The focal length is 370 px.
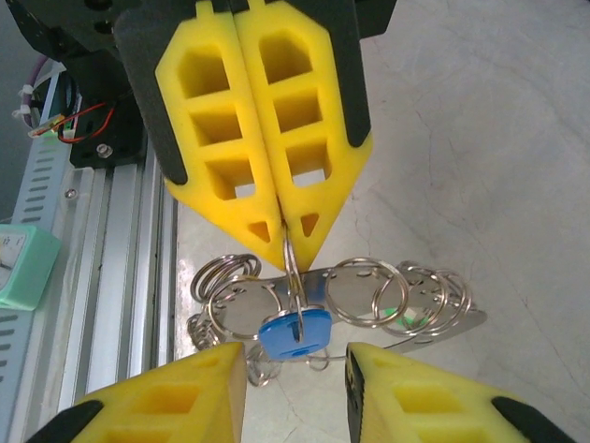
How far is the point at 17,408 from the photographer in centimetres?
25.0

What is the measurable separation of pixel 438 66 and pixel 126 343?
38.2cm

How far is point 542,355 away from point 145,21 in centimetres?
29.1

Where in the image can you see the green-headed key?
[407,320]

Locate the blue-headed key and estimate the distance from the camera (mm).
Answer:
[295,336], 113 mm

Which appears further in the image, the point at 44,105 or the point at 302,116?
the point at 44,105

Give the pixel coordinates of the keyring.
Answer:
[369, 297]

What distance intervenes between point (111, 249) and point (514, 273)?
1.041 ft

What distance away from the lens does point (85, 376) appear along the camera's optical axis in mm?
257

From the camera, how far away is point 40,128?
34.4 cm

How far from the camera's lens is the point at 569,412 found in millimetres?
229

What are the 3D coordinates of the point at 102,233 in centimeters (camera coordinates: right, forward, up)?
(-16.7, 31.4, -1.1)

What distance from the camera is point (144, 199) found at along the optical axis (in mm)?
323

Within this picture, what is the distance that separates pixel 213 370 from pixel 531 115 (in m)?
0.38

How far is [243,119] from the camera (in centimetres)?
8.4

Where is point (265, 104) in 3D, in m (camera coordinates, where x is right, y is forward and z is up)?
(-0.007, 0.084, 0.027)

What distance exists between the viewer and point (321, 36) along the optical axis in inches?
3.18

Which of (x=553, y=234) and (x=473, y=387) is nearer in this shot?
(x=473, y=387)

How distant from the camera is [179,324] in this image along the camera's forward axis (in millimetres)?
271
